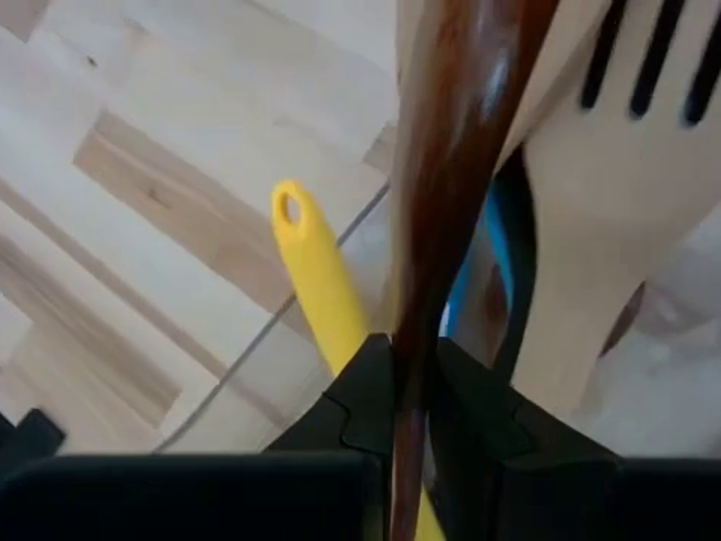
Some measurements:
Between the spot at pixel (649, 256) and the spot at pixel (153, 257), the nearer to the camera turns out to be the spot at pixel (649, 256).
From the lens, the spot at pixel (72, 223) is about 282 millimetres away.
Of the spot at pixel (700, 332) and the spot at pixel (691, 104), the one nearer the lens is the spot at pixel (691, 104).
The estimated depth of the spot at pixel (709, 433) from the camera is 200 millimetres.
The camera depth at the spot at pixel (679, 286) is 207 millimetres.
